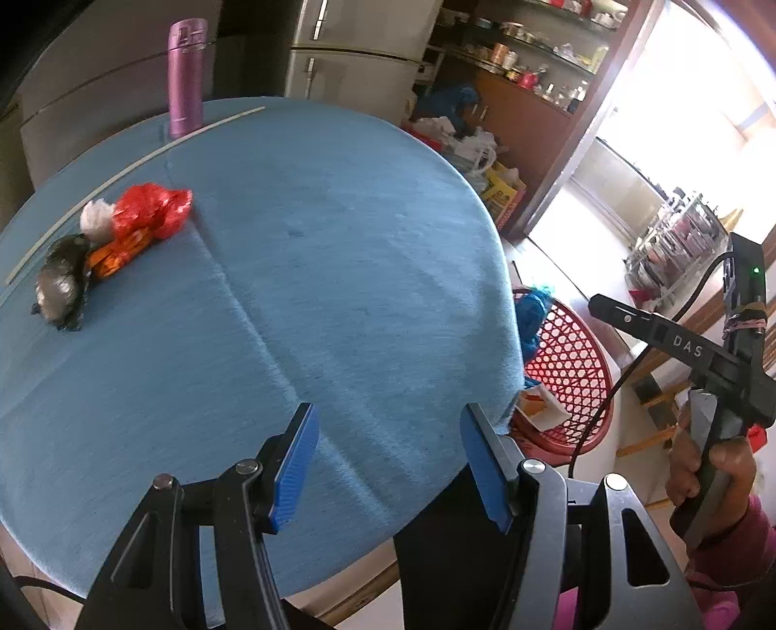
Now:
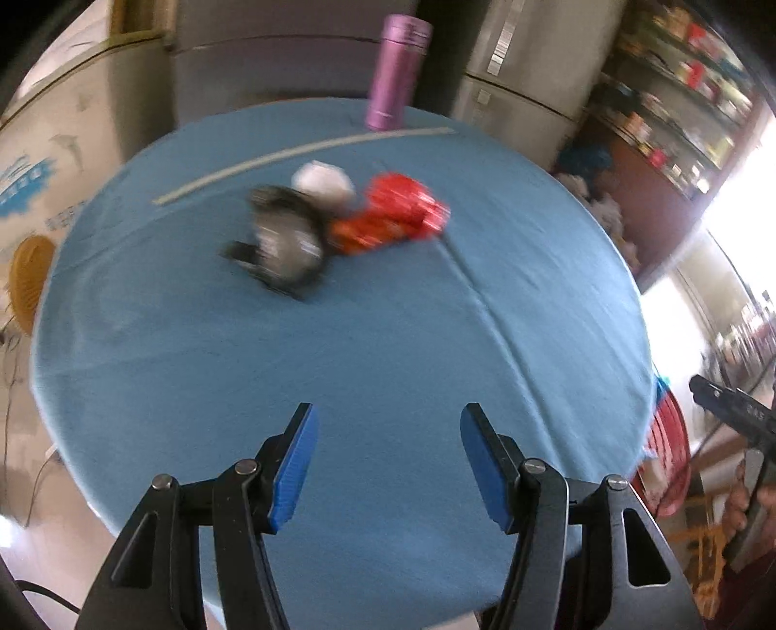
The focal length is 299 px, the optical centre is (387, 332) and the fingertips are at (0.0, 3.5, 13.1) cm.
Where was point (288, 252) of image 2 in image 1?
[49, 298]
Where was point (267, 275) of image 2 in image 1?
[49, 320]
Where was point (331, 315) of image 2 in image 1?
[94, 337]
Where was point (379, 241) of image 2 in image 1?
[125, 255]
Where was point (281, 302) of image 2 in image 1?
[65, 339]
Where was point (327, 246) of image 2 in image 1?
[83, 279]
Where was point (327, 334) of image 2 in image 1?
[92, 353]
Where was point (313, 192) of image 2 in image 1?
[86, 230]
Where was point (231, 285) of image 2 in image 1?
[44, 336]
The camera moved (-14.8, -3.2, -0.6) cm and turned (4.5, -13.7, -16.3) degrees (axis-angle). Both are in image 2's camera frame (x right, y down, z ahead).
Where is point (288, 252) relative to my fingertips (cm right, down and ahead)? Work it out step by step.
Match in image 1: (49, 298)
Lens distortion: too large to triangulate
Depth ≈ 17.8 cm
Right of the camera ≈ -6.3 cm
Down from the camera ≈ -5.2 cm
From the fingertips = (right, down, depth) - fingertips = (-6.3, -5.2, 17.8) - (0.0, 3.5, 13.1) = (-6.3, -8.7, 4.7) cm
Would the fingertips close on that exact spot? no
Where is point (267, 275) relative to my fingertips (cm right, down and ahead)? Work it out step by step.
Match in image 1: (49, 320)
Lens distortion: too large to triangulate
Depth ≈ 19.1 cm
Right of the camera ≈ -8.3 cm
Down from the camera ≈ -4.0 cm
From the fingertips = (right, down, depth) - fingertips = (-8.3, -4.0, 19.1) - (0.0, 3.5, 13.1) = (-8.3, -7.5, 6.0) cm
Would the fingertips close on that exact spot? no
